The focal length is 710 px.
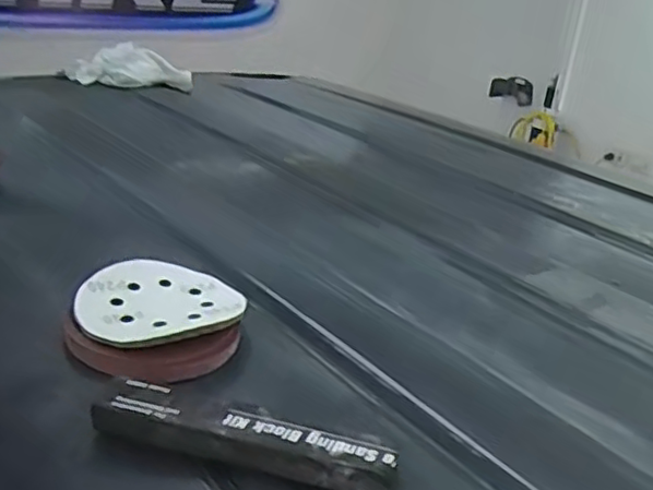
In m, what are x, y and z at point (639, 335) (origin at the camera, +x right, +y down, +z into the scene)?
(0.255, 0.074, 0.586)

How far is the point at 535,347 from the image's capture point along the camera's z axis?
551 mm

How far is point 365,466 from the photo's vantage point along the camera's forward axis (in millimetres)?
389

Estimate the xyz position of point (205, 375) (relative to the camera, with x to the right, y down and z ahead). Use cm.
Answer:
(-8.0, 8.6, 46.6)

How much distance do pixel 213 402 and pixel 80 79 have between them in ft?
3.171

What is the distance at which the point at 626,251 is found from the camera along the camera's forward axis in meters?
0.770

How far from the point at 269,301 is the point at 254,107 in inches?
36.76

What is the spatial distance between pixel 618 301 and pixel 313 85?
121.1 cm

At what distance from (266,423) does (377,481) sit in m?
0.069

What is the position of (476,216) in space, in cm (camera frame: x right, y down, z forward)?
(17.6, -3.3, 83.5)

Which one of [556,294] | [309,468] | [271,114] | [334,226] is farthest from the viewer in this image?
[271,114]

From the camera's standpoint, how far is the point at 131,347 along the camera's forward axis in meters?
0.466

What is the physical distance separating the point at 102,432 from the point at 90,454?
0.016 metres

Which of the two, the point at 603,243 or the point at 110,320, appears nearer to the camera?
the point at 110,320

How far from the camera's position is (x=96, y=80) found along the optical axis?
1261 mm

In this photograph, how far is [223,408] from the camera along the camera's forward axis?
0.411 m

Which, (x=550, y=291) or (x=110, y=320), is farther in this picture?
(x=550, y=291)

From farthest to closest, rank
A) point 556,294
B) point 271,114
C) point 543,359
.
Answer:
point 271,114
point 556,294
point 543,359

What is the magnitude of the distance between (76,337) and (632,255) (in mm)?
568

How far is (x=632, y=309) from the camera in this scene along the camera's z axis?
0.631 meters

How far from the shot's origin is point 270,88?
1571mm

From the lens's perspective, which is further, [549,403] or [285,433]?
[549,403]

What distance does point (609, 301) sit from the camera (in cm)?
63.9
